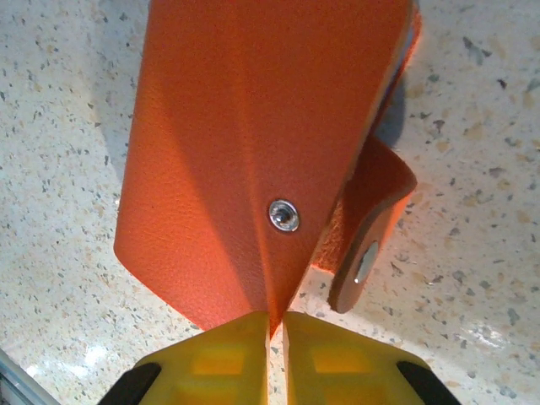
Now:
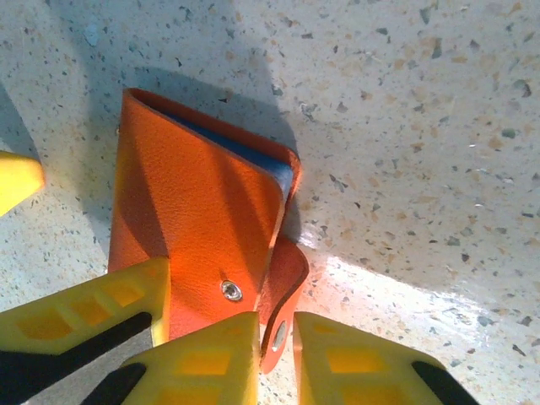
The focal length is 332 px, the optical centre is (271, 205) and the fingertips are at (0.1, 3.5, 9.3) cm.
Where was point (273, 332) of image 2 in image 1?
[358, 257]
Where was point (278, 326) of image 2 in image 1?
[365, 249]
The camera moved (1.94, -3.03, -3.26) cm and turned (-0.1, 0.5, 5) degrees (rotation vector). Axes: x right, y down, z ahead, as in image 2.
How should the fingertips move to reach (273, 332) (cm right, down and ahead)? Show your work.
Match in image 1: (358, 257)
Lens distortion: small
Corrected for the turn = (358, 257) rotated by (0.1, -0.5, -5) degrees = (359, 249)
Disparity in x = 359 - 273 = 86 px
Pixels from centre = 359 - 271 = 88 px
Depth = (focal length · move right - pixels from centre · move ahead) / disparity = (332 · 1.94 - 88 · (-3.26)) / 86 = (644.08 - (-286.88)) / 86 = 930.96 / 86 = 10.8 cm
Right of the camera = (x - centre x) · depth / focal length = (273 - 271) · 10.8 / 332 = 0.1 cm
Down from the camera = (y - centre y) · depth / focal length = (332 - 205) · 10.8 / 332 = 4.1 cm
Offset = (right, down, depth) - fingertips = (0.1, 4.1, 10.8) - (0.1, 3.5, 9.3) = (0.0, 0.6, 1.5) cm
Would the fingertips close on that exact spot? maybe
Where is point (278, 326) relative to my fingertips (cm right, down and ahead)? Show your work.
Match in image 1: (365, 249)
Lens distortion: small
Corrected for the turn = (365, 249) rotated by (0.1, -0.5, -5) degrees = (365, 240)
Disparity in x = 365 - 278 = 87 px
Pixels from centre = 365 - 271 = 94 px
Depth = (focal length · move right - pixels from centre · move ahead) / disparity = (332 · 1.94 - 94 · (-3.26)) / 87 = (644.08 - (-306.44)) / 87 = 950.52 / 87 = 10.9 cm
Right of the camera = (x - centre x) · depth / focal length = (278 - 271) · 10.9 / 332 = 0.2 cm
Down from the camera = (y - centre y) · depth / focal length = (326 - 205) · 10.9 / 332 = 4.0 cm
Offset = (right, down, depth) - fingertips = (0.2, 4.0, 10.9) - (0.1, 3.5, 9.3) = (0.1, 0.5, 1.6) cm
Would the fingertips close on that exact spot? maybe
